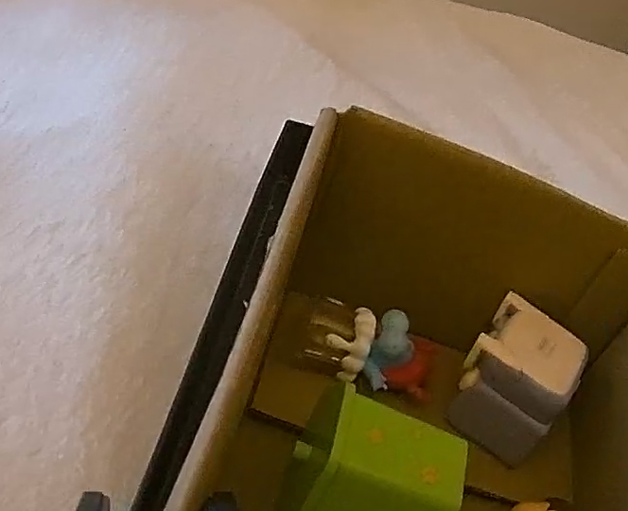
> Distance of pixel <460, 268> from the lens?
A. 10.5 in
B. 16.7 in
A.
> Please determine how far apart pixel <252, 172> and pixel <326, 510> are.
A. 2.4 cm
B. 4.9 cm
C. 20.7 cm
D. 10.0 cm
C.
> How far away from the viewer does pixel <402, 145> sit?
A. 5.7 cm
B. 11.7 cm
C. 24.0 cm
C.
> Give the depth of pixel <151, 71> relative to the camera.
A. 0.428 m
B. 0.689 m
A.
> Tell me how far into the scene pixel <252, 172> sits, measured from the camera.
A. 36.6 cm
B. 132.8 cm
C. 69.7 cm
A.
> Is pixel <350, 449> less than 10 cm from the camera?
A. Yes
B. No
B.
